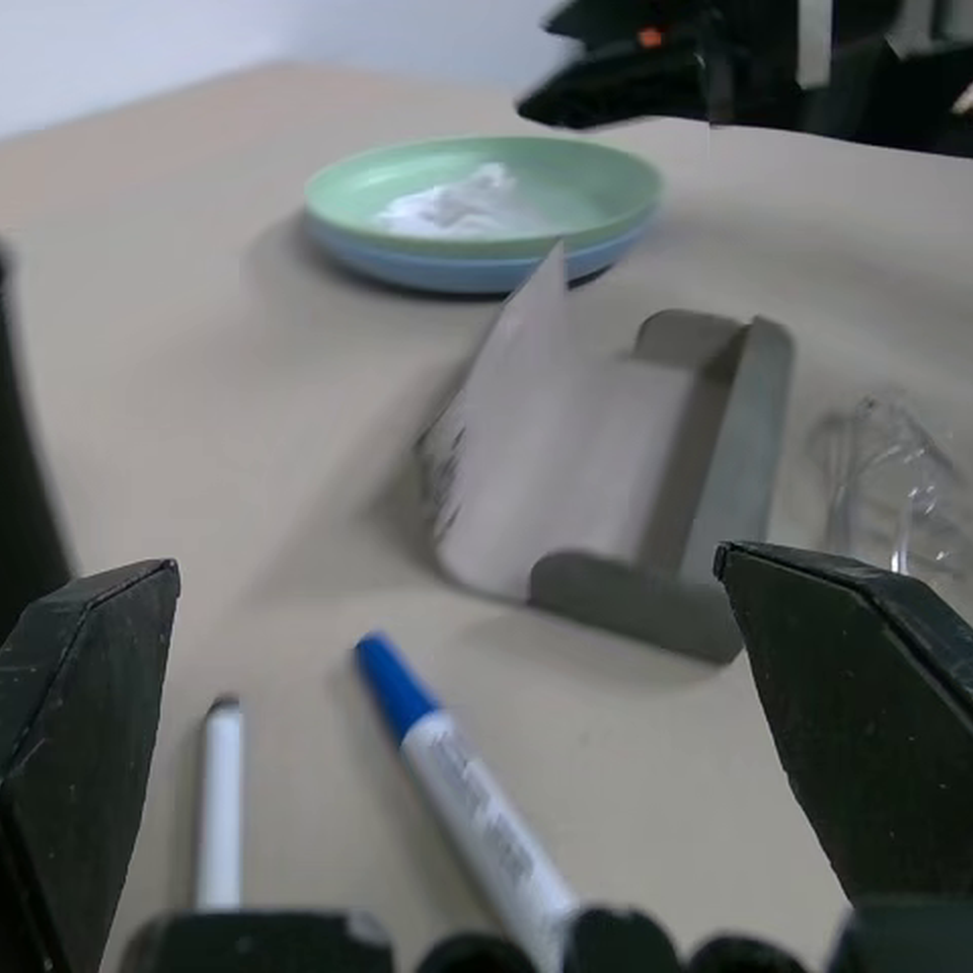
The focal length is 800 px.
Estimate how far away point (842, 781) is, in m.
0.077
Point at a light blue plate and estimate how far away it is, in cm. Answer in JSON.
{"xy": [442, 274], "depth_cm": 34.5}
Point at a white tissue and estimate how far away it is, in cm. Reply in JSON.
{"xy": [475, 207], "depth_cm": 42.9}
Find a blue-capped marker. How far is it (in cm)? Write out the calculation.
Location: (524, 886)
Edge pixels: (442, 818), (494, 783)
Span in the image = √((494 − 442)² + (818 − 783)²) = 63 px
True span ≈ 1.3 cm
Depth = focal length × true span / span in the image = 800 × 1.3 / 63 = 16.5 cm
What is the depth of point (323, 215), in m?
0.379
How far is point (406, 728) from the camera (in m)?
0.180
